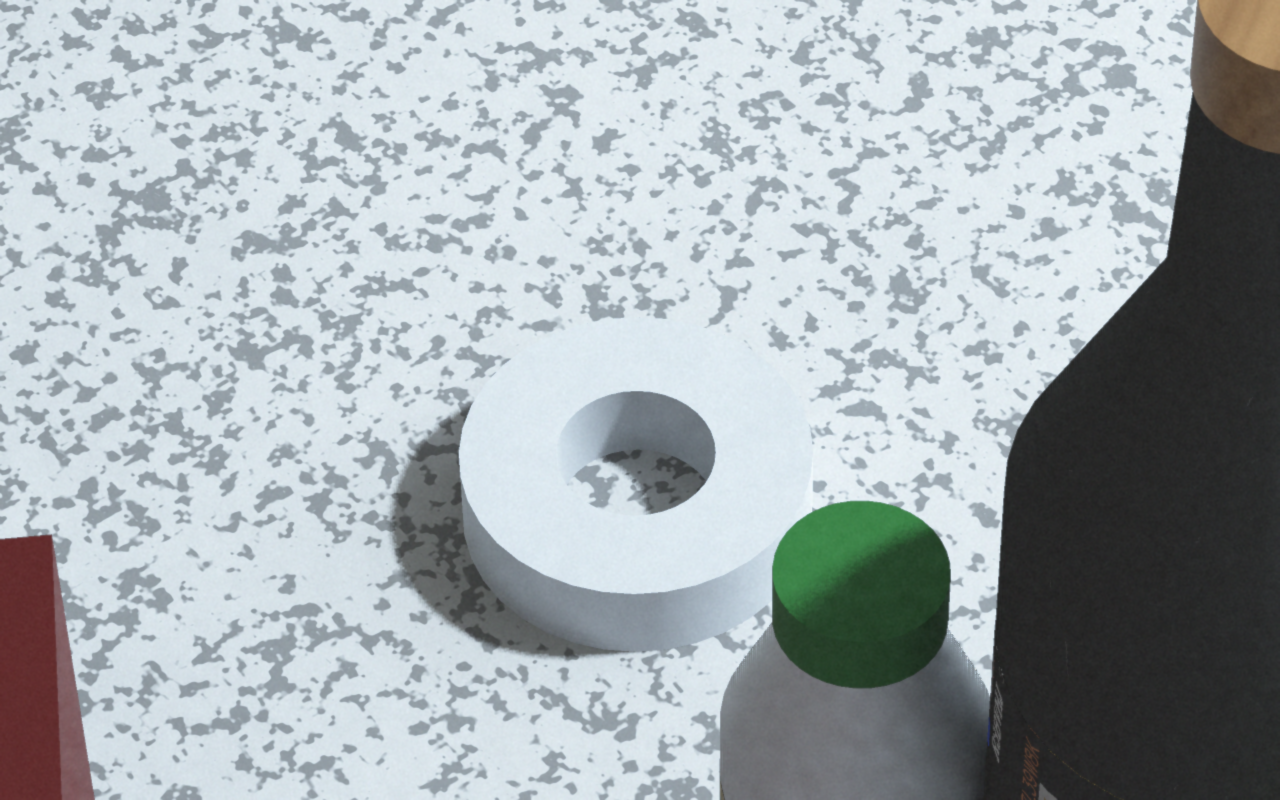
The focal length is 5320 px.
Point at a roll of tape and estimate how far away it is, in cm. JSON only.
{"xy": [619, 408], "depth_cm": 107.9}
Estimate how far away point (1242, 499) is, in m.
0.805
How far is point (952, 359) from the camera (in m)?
1.104
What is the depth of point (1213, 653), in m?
0.817
